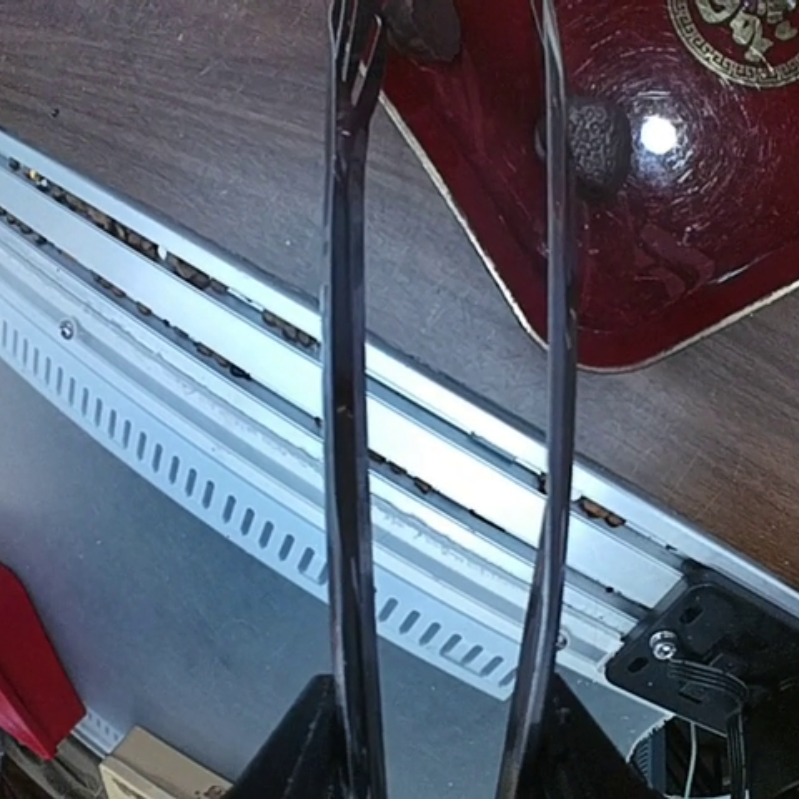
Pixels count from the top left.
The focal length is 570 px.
- Are my finger tips less than 300 mm off from the glossy red tray at (764,190)? Answer yes or no.
- Yes
